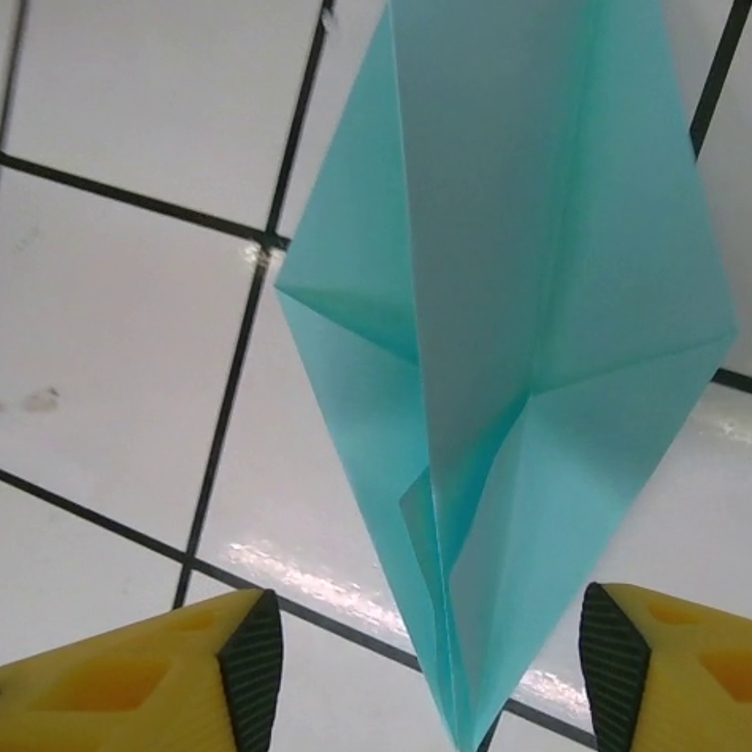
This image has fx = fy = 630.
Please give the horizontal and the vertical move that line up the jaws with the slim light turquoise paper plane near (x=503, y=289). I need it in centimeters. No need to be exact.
2 centimetres to the right, then 3 centimetres up
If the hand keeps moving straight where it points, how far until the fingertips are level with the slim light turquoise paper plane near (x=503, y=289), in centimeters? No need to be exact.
around 7 centimetres
